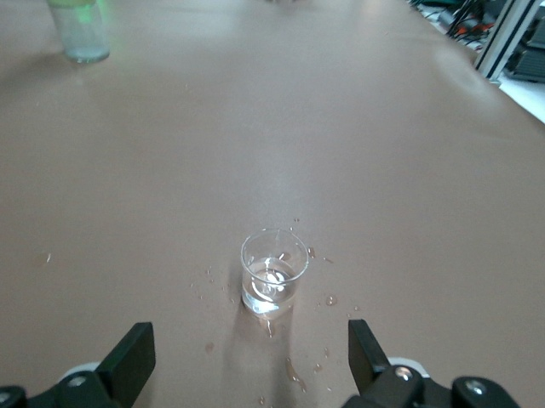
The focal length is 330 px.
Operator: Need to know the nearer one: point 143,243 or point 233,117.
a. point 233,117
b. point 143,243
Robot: b.
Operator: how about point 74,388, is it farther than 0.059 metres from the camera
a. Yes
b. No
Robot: a.
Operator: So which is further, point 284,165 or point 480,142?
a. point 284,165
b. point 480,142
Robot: b.
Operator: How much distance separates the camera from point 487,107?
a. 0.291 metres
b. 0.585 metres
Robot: b.
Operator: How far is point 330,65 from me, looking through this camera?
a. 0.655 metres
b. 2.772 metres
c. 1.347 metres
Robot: a.
